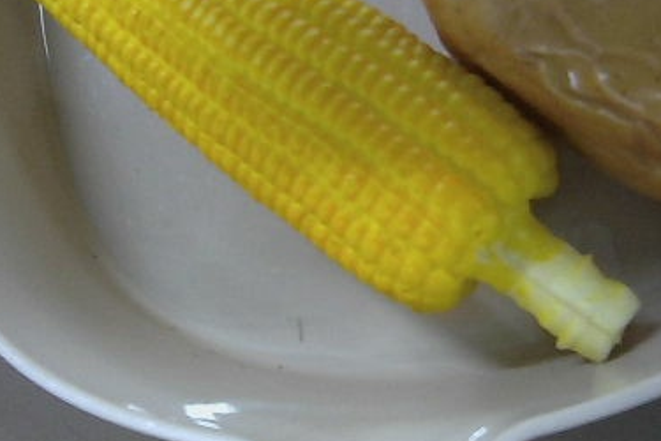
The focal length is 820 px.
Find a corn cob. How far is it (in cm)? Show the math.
Location: (353, 129)
Edges: (231, 174), (359, 1)
Span in pixels = √((359 − 231)² + (174 − 1)²) = 215 px
Physical span ≈ 4.7 cm
Depth = focal length × physical span ÷ span in pixels = 820 × 4.7 ÷ 215 = 17.9 cm
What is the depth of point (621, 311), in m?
0.165
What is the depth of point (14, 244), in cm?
20.3
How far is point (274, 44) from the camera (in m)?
0.176
